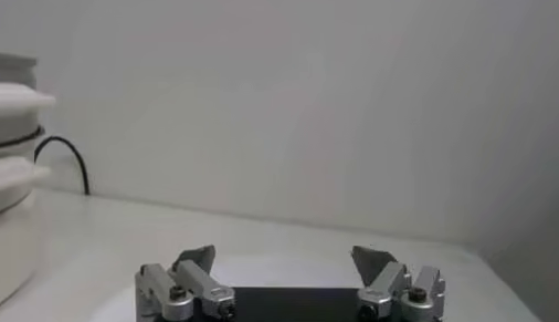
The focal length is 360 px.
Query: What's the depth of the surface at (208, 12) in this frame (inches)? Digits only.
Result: 20.9
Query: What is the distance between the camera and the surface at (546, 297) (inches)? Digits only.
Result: 22.2
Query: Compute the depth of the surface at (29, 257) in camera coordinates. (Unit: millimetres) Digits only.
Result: 346
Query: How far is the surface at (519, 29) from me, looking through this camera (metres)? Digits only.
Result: 0.482
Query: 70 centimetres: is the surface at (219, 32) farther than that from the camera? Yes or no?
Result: no
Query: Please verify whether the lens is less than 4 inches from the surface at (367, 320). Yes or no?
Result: no
